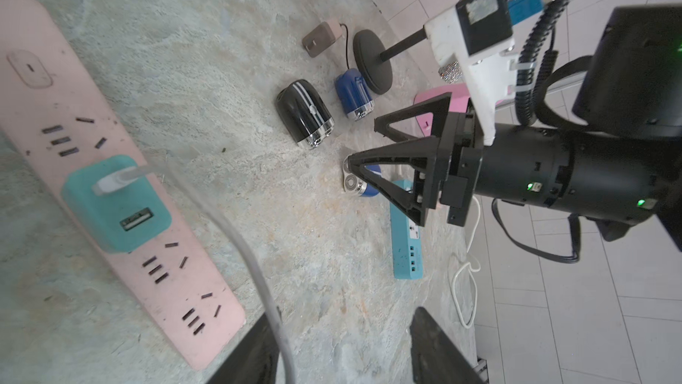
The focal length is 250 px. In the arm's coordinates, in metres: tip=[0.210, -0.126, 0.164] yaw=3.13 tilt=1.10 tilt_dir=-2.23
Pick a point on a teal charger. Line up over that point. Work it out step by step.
Teal charger: pixel (115, 201)
Going straight down, the gripper lands at: (199, 292)
Gap right in the image ≈ -0.063 m
Gap up in the image ≈ 0.044 m
Image right, in the arm's axes = (cos(yaw), sin(yaw)) = (cos(3.13), sin(3.13)) = (-1.000, 0.012)
Image up, in the arm's axes = (-sin(yaw), cos(yaw)) = (-0.012, -1.000)
Move = gap right × image right + gap up × image up = -0.063 × (-1.000, 0.012) + 0.044 × (-0.012, -1.000) = (0.062, -0.045) m
Goal = tip + move = (0.210, -0.126) + (0.062, -0.045) = (0.272, -0.171) m
Length of the move = √(0.062² + (-0.045)²) = 0.077 m
Lined up already (within 0.02 m)? 0.077 ≥ 0.02, so no
